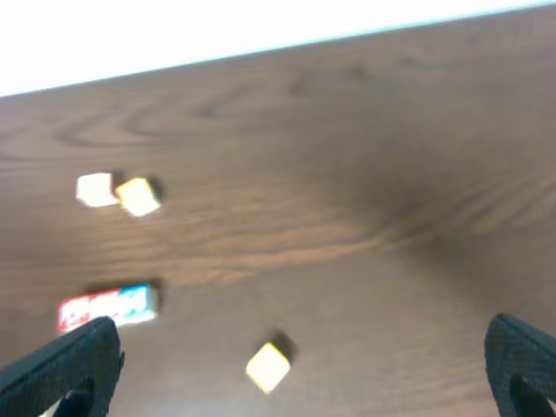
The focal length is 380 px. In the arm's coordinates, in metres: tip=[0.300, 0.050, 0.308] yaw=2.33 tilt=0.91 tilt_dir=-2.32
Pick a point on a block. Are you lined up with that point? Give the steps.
Block: pixel (268, 368)
Spot straight below the gripper: (321, 388)
Offset right in the picture ≈ -0.049 m
Offset up in the picture ≈ 0.015 m
Picture right, in the arm's axes = (cos(yaw), sin(yaw)) = (cos(2.33), sin(2.33)) = (-0.688, 0.725)
Picture up, in the arm's axes = (-sin(yaw), cos(yaw)) = (-0.725, -0.688)
Move = offset right × picture right + offset up × picture up = -0.049 × (-0.688, 0.725) + 0.015 × (-0.725, -0.688) = (0.023, -0.046) m
New position = tip + move = (0.300, 0.050) + (0.023, -0.046) = (0.323, 0.004) m
Distance to move = √(0.023² + (-0.046)²) = 0.051 m
Lined up (within 0.02 m)? 0.051 ≥ 0.02, so no
